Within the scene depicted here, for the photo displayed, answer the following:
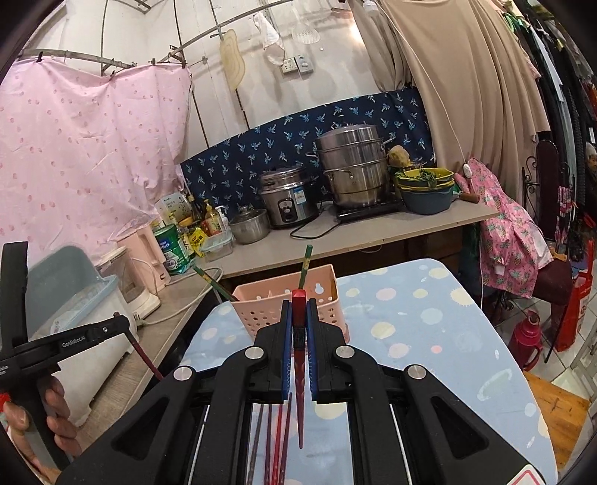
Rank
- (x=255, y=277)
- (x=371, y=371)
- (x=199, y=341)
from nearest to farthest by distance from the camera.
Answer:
1. (x=371, y=371)
2. (x=199, y=341)
3. (x=255, y=277)

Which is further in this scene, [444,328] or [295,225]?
[295,225]

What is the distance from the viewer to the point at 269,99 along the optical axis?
1.139 m

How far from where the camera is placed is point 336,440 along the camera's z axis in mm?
239

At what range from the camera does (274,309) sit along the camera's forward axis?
37.8 centimetres

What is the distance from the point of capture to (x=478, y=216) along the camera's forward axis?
0.644m

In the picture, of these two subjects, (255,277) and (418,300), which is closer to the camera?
(418,300)

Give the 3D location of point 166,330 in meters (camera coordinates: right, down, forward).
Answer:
(-0.346, 0.207, 0.503)

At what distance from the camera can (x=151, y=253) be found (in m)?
0.720

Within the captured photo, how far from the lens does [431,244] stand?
817 millimetres

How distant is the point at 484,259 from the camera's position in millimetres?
754

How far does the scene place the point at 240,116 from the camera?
118.9cm

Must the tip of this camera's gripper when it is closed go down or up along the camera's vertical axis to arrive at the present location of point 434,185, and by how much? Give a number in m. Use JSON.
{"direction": "up", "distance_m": 0.263}

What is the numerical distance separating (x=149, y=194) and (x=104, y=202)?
1.197 feet

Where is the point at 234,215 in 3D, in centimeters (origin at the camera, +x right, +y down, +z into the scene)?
(-41.2, -22.5, 141.3)

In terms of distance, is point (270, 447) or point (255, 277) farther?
point (255, 277)

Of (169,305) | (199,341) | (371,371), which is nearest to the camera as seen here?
(371,371)

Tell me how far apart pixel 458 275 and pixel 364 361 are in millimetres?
1088

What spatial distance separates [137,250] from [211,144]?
0.892 m

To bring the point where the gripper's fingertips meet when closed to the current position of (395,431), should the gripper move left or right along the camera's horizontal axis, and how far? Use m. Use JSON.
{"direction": "right", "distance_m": 0.022}

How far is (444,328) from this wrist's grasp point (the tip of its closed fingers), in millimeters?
360

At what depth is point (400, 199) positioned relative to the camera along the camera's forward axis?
2.885 feet

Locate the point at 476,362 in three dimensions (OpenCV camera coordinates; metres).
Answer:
(0.282, 0.179, 0.257)

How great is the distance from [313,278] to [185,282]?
1.810 feet

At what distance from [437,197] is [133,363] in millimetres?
1058

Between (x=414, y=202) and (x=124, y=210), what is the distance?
118.3cm

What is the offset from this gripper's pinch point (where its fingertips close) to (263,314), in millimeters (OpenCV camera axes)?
(-64, 74, 258)
